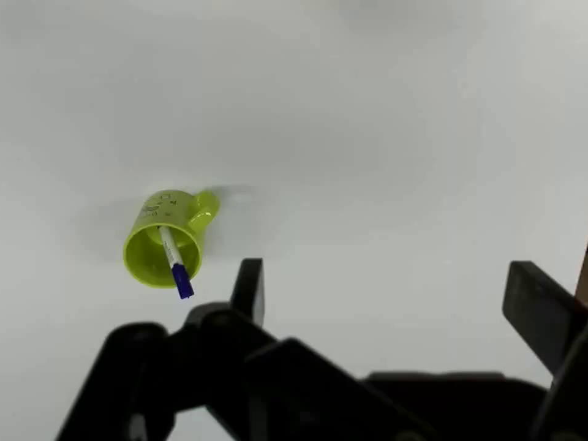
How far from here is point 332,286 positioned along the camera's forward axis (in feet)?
2.210

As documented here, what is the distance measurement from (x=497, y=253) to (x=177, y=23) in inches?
21.52

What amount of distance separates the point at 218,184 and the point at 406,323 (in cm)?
38.2

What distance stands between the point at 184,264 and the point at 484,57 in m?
0.444

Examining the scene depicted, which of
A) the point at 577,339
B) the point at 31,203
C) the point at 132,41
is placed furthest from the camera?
the point at 31,203

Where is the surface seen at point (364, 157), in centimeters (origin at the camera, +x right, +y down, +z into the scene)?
(9.1, -8.2, 58.3)

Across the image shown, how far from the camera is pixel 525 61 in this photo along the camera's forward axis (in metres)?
0.550

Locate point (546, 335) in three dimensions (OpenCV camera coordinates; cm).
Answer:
(7.5, 3.4, 13.2)

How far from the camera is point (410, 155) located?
1.936ft

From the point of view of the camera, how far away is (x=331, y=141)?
568mm

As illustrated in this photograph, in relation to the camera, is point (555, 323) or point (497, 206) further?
point (497, 206)

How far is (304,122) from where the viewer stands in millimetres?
552

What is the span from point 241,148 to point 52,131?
21.5 centimetres

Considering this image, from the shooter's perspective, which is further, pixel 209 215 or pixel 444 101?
pixel 444 101

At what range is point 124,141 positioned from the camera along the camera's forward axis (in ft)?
1.761

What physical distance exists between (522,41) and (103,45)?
0.483m

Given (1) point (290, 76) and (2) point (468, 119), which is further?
(2) point (468, 119)

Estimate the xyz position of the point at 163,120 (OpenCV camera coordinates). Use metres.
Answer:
(-0.153, -0.117, 0.531)

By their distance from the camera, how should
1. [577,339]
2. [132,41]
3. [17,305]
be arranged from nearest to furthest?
[577,339], [132,41], [17,305]

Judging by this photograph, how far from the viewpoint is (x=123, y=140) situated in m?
0.536

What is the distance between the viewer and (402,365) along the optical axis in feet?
2.528

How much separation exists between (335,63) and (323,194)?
16.7 centimetres

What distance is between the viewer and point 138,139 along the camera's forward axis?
1.765 ft
